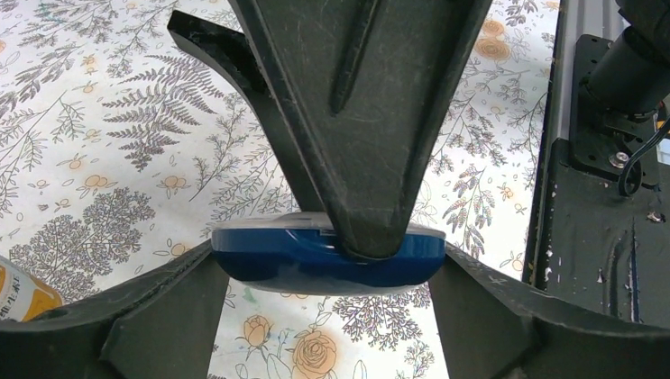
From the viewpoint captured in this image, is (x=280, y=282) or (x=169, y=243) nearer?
(x=280, y=282)

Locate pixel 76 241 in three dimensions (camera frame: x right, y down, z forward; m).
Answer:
(-0.182, 0.037, 0.268)

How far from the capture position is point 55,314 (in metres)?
0.07

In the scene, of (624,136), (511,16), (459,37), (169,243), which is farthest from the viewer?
(511,16)

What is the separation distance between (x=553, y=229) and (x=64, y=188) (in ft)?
1.23

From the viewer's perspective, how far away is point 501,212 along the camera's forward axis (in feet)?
1.00

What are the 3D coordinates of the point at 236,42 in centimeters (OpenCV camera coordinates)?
(-4.3, -6.4, 16.9)

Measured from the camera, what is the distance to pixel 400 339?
24.4 cm

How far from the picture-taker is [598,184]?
32.3 centimetres

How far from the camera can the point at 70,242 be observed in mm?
268

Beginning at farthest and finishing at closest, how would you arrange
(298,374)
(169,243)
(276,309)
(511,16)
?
(511,16) → (169,243) → (276,309) → (298,374)

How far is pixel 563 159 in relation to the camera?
337 millimetres

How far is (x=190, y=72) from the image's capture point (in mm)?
373

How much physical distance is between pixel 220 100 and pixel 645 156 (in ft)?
1.24

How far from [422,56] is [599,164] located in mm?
313

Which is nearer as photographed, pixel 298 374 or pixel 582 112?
pixel 298 374

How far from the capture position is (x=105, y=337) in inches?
2.64

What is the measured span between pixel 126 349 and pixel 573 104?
0.42m

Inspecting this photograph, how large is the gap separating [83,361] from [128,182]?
0.27 meters

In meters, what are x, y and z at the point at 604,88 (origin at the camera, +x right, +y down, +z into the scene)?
(0.246, -0.092, 0.354)

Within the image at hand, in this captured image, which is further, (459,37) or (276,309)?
(276,309)

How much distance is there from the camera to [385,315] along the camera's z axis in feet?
0.83

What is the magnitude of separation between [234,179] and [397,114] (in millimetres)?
237
